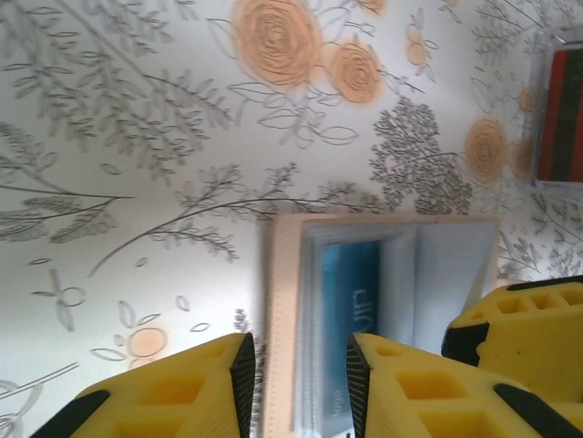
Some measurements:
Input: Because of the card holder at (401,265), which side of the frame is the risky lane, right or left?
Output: Right.
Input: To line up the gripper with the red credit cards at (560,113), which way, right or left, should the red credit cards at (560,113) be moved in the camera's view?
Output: Left.
